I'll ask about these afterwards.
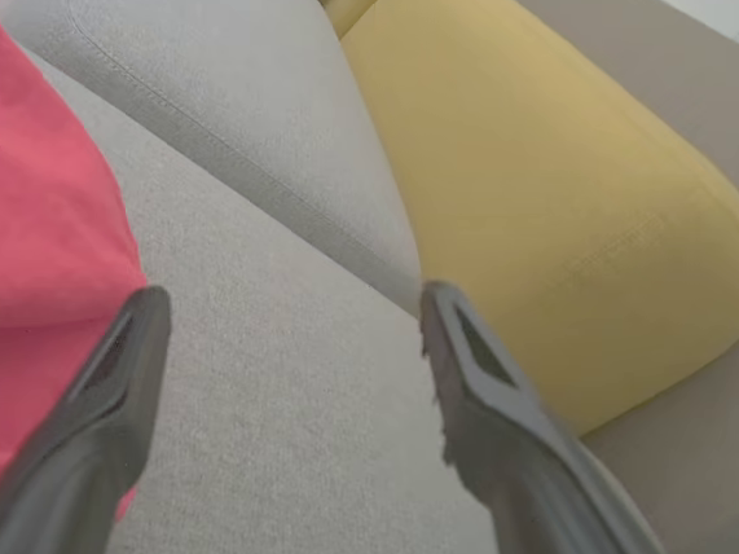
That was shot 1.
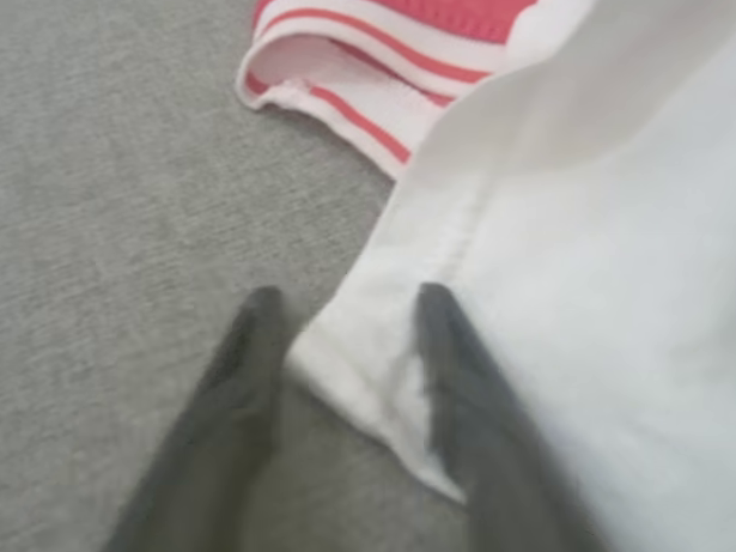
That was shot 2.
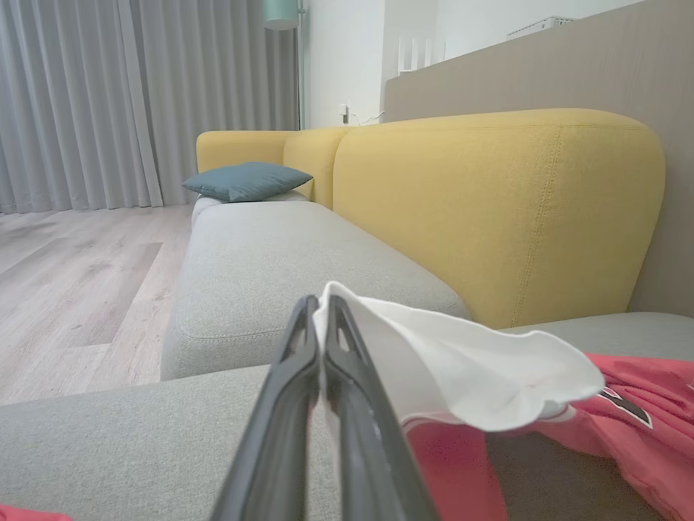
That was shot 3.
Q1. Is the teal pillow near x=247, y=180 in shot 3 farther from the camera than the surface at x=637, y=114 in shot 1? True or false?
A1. True.

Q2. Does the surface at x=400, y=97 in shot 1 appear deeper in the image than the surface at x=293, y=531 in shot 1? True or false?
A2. True.

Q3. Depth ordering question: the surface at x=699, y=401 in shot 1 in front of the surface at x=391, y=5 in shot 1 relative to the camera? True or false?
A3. True.

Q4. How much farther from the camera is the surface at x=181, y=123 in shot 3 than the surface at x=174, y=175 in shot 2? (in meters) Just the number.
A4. 3.080

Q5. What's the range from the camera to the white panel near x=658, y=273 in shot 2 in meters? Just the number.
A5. 0.097

